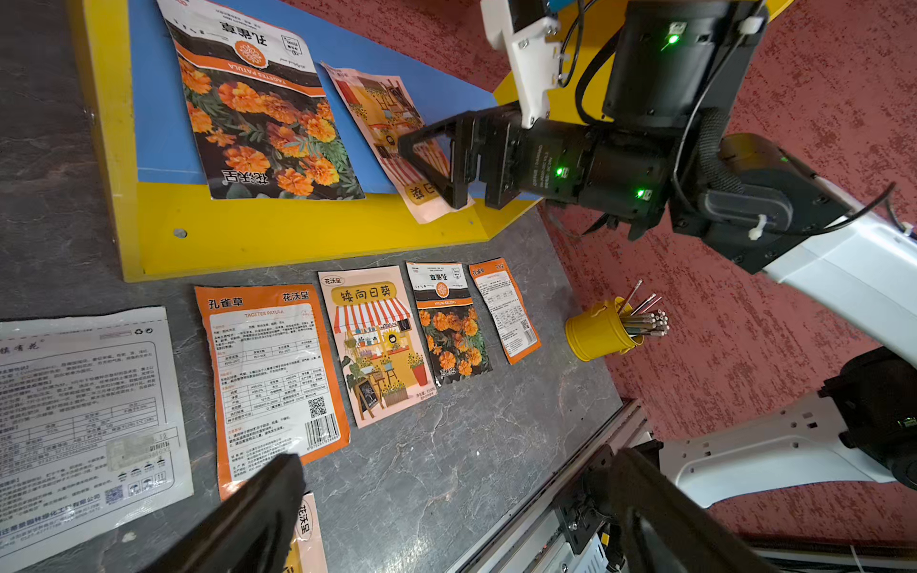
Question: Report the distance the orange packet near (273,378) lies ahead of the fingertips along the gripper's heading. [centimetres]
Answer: approximately 17.5 centimetres

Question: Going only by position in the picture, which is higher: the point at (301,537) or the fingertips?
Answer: the fingertips

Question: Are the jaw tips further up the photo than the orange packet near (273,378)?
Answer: no

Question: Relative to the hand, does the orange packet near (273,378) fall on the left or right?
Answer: left

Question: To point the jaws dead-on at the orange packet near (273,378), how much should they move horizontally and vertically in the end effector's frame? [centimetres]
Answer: left 17.4 centimetres, down 12.7 centimetres

